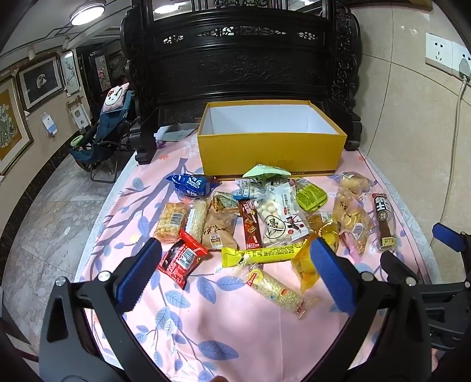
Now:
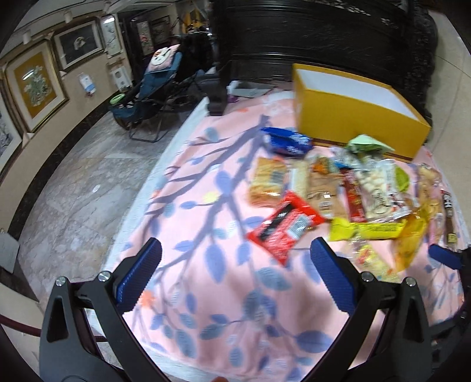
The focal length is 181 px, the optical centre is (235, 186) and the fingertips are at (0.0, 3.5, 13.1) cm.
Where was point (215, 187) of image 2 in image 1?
[137, 230]
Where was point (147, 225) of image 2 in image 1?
[93, 263]
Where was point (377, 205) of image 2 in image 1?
[270, 231]
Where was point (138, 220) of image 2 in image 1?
[87, 259]
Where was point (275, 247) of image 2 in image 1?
[173, 274]
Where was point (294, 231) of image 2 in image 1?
[183, 262]
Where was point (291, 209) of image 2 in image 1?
[181, 244]
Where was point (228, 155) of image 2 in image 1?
[148, 201]
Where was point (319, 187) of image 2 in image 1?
[212, 222]
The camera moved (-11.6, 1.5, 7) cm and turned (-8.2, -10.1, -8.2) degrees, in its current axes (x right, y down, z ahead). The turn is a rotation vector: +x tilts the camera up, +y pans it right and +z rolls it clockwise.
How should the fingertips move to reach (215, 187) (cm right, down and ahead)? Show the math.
In image 1: (137, 230)
Lens distortion: too large to triangulate
Depth ~ 29.8 cm
Right of the camera = (x - centre x) * depth / focal length = (215 - 235) * 29.8 / 181 = -3.3 cm
Down from the camera = (y - centre y) * depth / focal length = (187 - 186) * 29.8 / 181 = 0.2 cm
Offset = (right, down, depth) - fingertips = (-3.3, 0.2, 29.8) - (0.0, 3.5, 13.1) = (-3.3, -3.3, 16.7) cm
Is that point where the fingertips would close? no
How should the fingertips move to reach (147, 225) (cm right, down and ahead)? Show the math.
In image 1: (93, 263)
Lens distortion: too large to triangulate
Depth ~ 24.7 cm
Right of the camera ~ -13.2 cm
Down from the camera ~ 5.8 cm
Offset = (right, down, depth) - fingertips = (-13.2, 5.8, 24.7) - (0.0, 3.5, 13.1) = (-13.2, 2.3, 11.6) cm
Is that point where the fingertips would close? no
